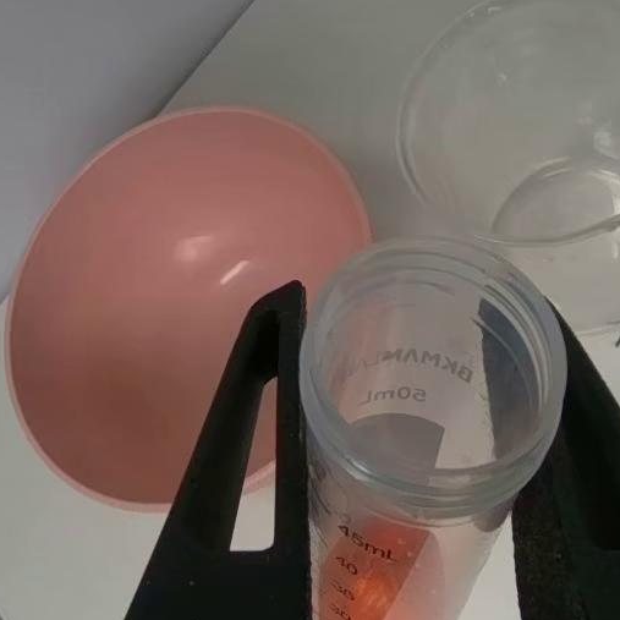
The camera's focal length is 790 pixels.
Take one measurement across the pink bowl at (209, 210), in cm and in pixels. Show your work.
Physical size ≈ 14.9 cm
Edge pixels: (38, 450), (288, 122)
Size in the image = √((288 - 38)² + (450 - 122)²) = 412 px
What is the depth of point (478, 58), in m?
0.347
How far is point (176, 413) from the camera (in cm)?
33.3
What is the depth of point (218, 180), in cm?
31.6
